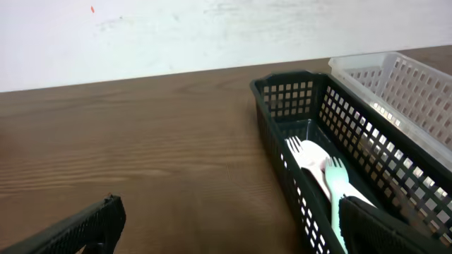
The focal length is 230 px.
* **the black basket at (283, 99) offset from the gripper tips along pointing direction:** 285 mm.
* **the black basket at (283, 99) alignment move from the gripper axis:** 90 mm right, 51 mm down.
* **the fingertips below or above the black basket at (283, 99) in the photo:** Below.
